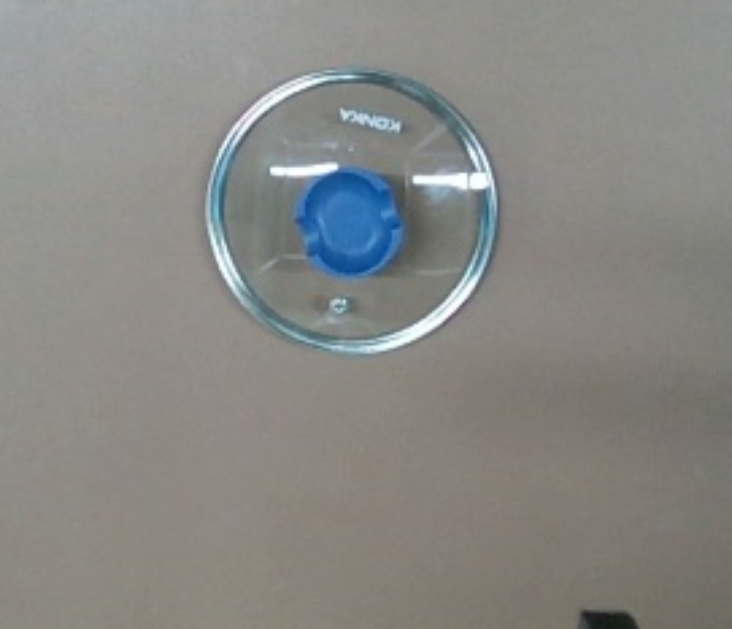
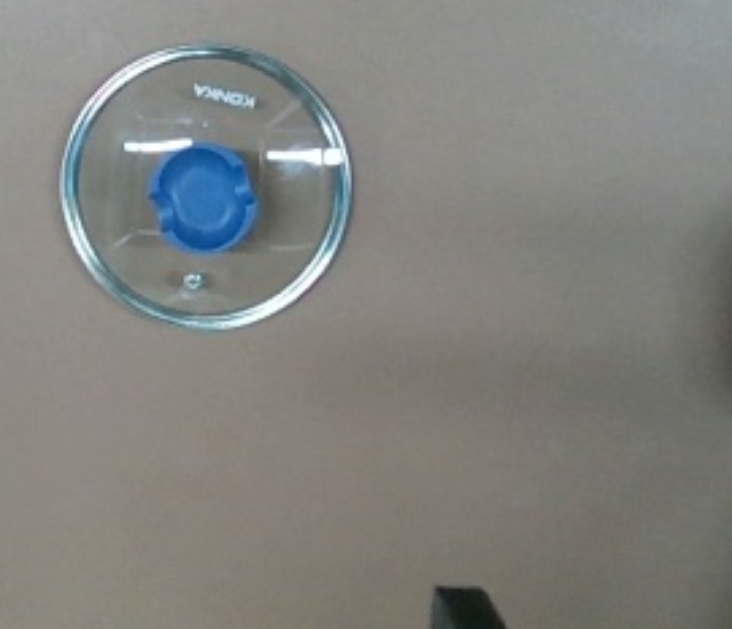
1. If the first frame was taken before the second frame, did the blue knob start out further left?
No
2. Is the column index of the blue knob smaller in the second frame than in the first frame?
Yes
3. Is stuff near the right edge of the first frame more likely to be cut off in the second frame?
No
